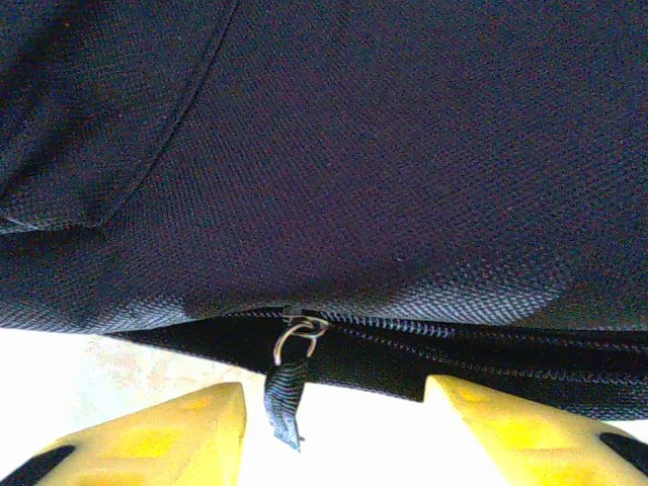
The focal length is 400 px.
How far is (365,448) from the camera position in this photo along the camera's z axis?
0.199 meters

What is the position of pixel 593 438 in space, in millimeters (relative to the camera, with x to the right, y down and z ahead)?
(42, 31, 61)

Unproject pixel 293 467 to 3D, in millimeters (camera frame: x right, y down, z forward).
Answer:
(-18, 121, 211)

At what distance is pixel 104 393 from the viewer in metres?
0.256

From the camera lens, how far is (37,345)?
0.278 metres

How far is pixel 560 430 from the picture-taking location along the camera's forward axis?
2.56 inches

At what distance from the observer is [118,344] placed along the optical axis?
0.253m

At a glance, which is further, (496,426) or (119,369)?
(119,369)

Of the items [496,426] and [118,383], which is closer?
[496,426]

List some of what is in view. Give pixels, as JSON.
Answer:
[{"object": "zip", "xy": [456, 334]}]

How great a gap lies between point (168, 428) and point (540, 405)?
0.068 meters

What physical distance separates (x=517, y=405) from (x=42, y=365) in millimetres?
318

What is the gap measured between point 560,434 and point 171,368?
22.4 centimetres

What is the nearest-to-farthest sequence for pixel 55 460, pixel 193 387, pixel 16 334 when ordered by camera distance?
pixel 55 460, pixel 193 387, pixel 16 334

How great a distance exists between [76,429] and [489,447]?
0.297m

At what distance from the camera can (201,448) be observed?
6.6cm

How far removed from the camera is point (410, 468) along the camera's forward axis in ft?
0.626

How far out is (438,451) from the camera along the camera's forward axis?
3.26 inches
